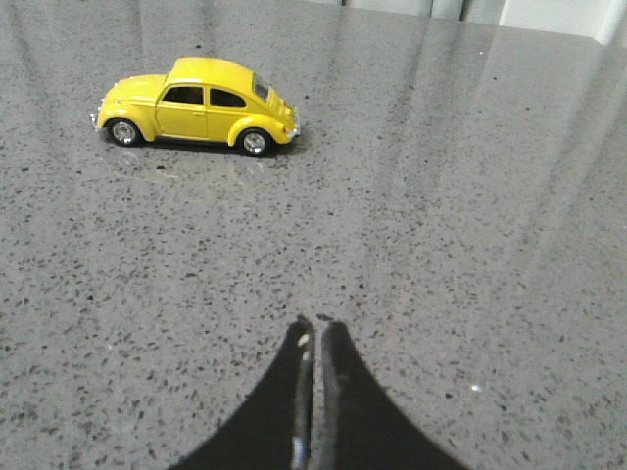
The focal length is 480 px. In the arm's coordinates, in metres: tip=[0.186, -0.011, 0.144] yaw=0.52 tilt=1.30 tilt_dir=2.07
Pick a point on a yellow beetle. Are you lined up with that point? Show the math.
Yellow beetle: pixel (198, 105)
Spot straight below the gripper: (309, 451)
Gap right in the picture ≈ -0.060 m
Gap up in the picture ≈ 0.168 m
Picture right, in the arm's axes = (cos(yaw), sin(yaw)) = (cos(0.52), sin(0.52)) = (0.868, 0.497)
Picture up, in the arm's axes = (-sin(yaw), cos(yaw)) = (-0.497, 0.868)
Move = gap right * picture right + gap up * picture up = -0.060 * (0.868, 0.497) + 0.168 * (-0.497, 0.868) = (-0.136, 0.116) m
Target = tip + move = (0.186, -0.011) + (-0.136, 0.116) = (0.050, 0.105) m
Distance to move = sqrt((-0.136)^2 + 0.116^2) = 0.179 m
Lined up (within 0.02 m)? 0.179 >= 0.02, so no
